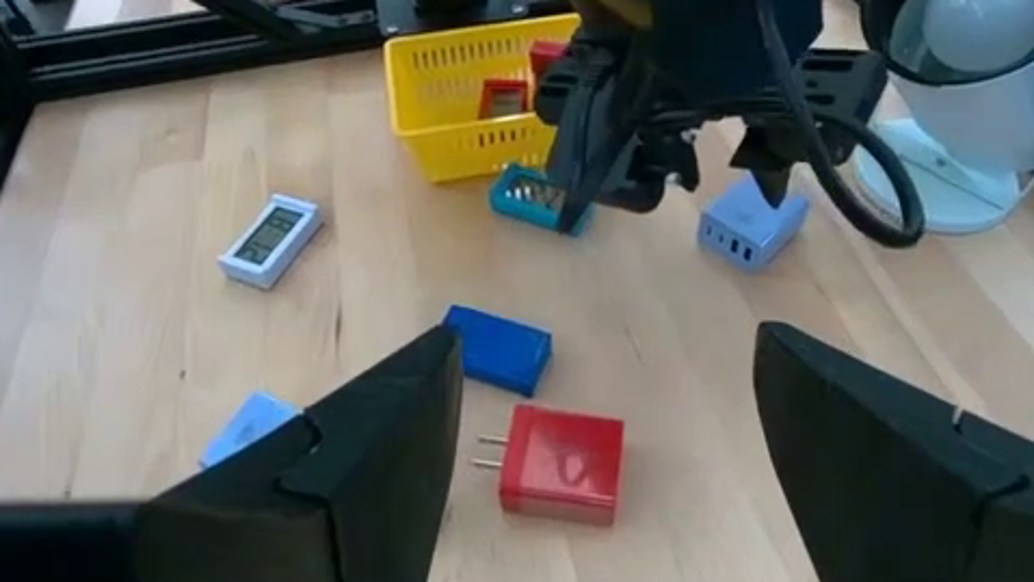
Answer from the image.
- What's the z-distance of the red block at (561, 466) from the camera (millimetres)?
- 327 millimetres
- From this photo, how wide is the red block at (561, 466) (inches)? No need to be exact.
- 2 inches
